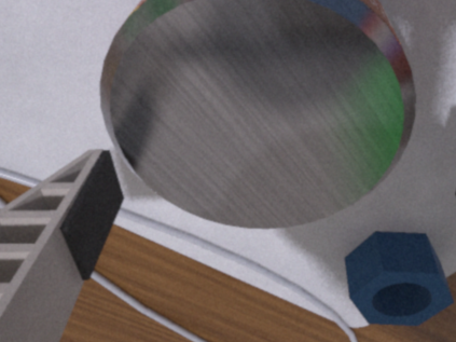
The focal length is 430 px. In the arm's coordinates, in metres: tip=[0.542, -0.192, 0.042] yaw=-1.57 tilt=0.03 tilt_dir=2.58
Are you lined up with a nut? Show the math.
Nut: at (391, 267)
Going straight down, the gripper lands at: (287, 163)
Error right in the image ≈ 0.040 m
Error up in the image ≈ -0.070 m
Image right, in the arm's axes = (cos(yaw), sin(yaw)) = (cos(-1.57), sin(-1.57)) = (0.001, -1.000)
Image up, in the arm's axes = (-sin(yaw), cos(yaw)) = (1.000, 0.001)
Move = error right × image right + error up × image up = 0.040 × (0.001, -1.000) + (-0.070) × (1.000, 0.001) = (-0.070, -0.040) m
Goal = tip + move = (0.542, -0.192) + (-0.070, -0.040) = (0.472, -0.232) m
Distance to move = √((-0.070)² + (-0.040)²) = 0.081 m
Lined up (within 0.02 m)? 0.081 ≥ 0.02, so no
